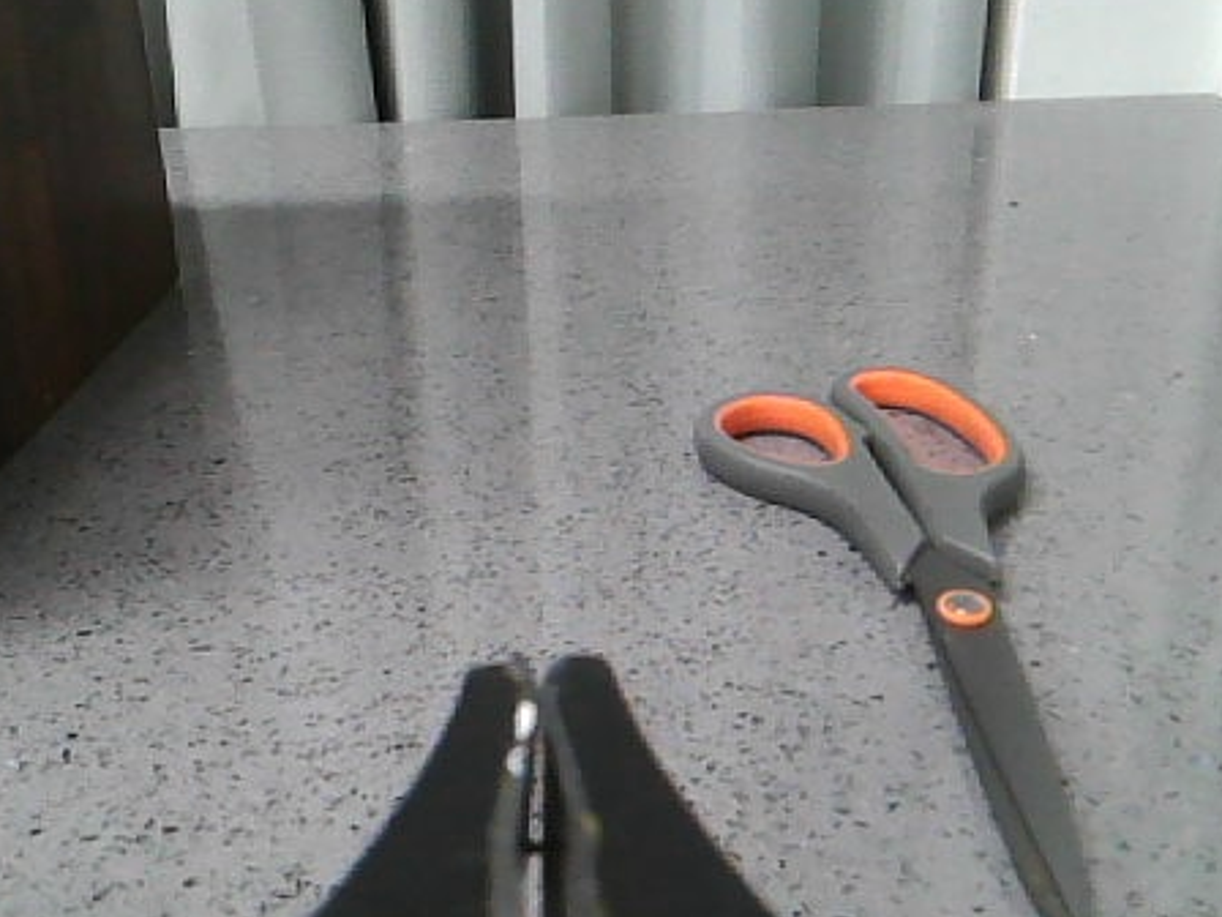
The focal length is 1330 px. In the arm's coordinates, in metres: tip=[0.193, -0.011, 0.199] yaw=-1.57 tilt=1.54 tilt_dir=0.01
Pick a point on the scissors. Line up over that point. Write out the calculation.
Scissors: at (928, 544)
Where the gripper would land: below the picture
Error right in the picture ≈ 0.079 m
Error up in the picture ≈ 0.165 m
Picture right, in the arm's axes = (cos(yaw), sin(yaw)) = (cos(-1.57), sin(-1.57)) = (0.001, -1.000)
Picture up, in the arm's axes = (-sin(yaw), cos(yaw)) = (1.000, 0.001)
Move = error right * picture right + error up * picture up = 0.079 * (0.001, -1.000) + 0.165 * (1.000, 0.001) = (0.165, -0.079) m
Goal = tip + move = (0.193, -0.011) + (0.165, -0.079) = (0.358, -0.090) m
Distance to move = sqrt(0.165^2 + (-0.079)^2) = 0.183 m
Lined up before the move (within 0.02 m)? 0.183 >= 0.02, so no
